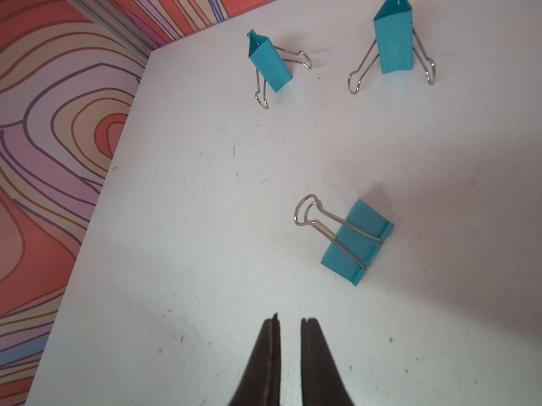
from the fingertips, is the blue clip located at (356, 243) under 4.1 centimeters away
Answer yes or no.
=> no
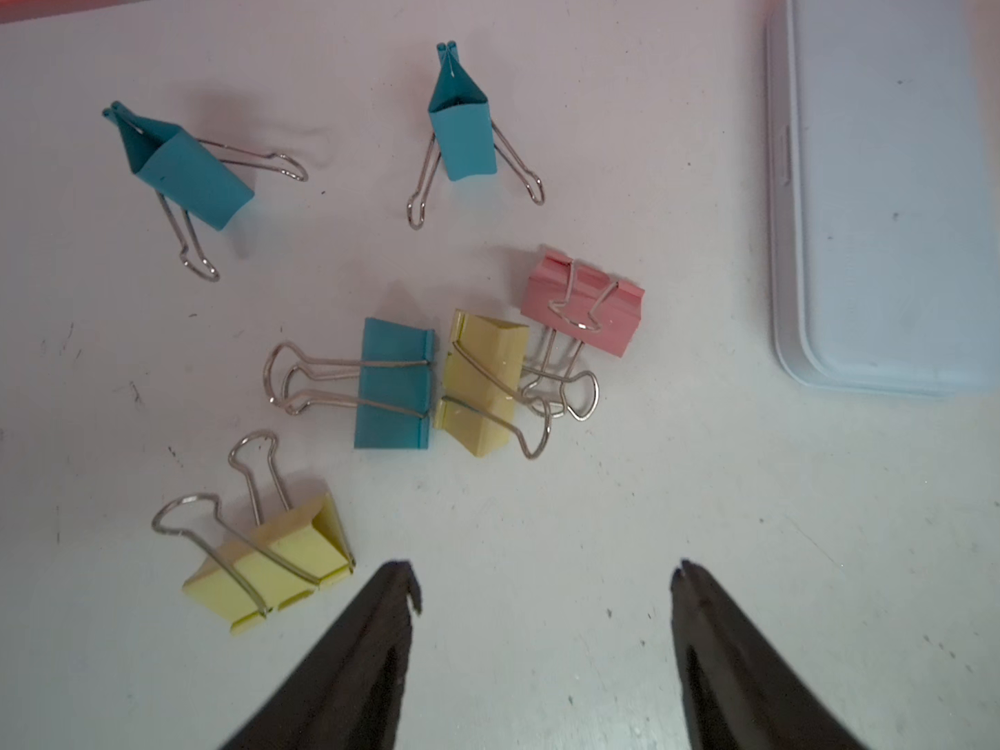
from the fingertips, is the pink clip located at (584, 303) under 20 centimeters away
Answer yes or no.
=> yes
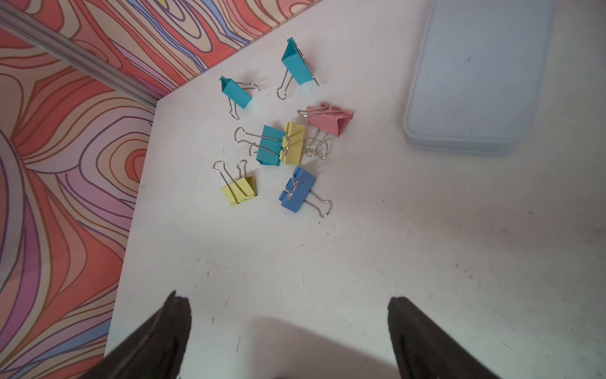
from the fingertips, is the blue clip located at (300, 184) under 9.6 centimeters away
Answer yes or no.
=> no
